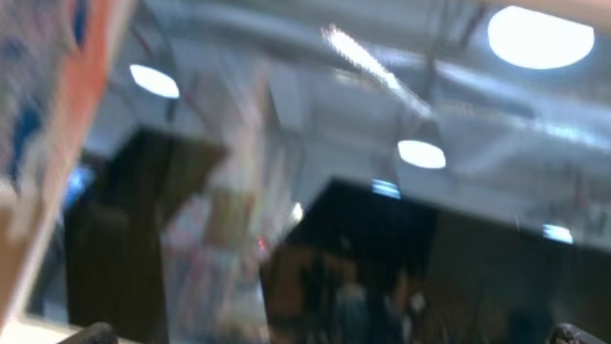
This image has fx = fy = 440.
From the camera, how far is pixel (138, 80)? Maybe 91.4 centimetres.
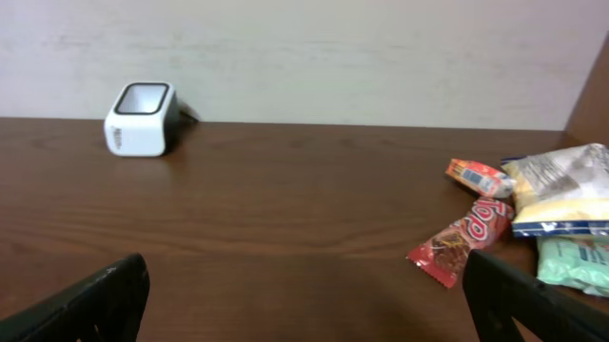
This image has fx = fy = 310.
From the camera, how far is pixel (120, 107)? Maybe 46.6 centimetres.
